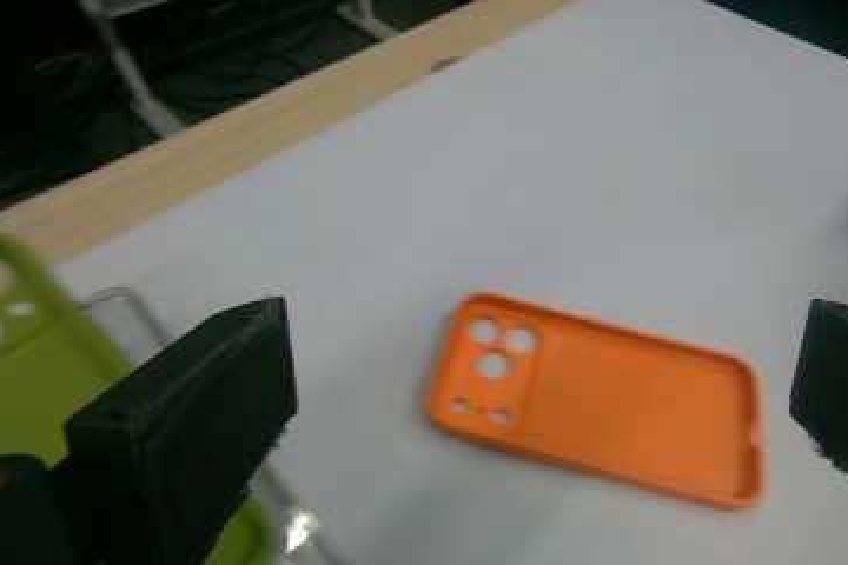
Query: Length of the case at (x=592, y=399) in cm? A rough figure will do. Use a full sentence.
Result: The span of the case at (x=592, y=399) along its longest direction is 15cm.
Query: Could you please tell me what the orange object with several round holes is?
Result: A phone case
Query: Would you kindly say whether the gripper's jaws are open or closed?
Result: Open
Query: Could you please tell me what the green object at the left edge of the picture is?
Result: A phone case
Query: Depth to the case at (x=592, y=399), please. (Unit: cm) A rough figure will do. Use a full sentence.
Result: The distance between the camera and the case at (x=592, y=399) comes out to 24cm.
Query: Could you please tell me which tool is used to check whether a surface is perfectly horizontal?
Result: A spirit level
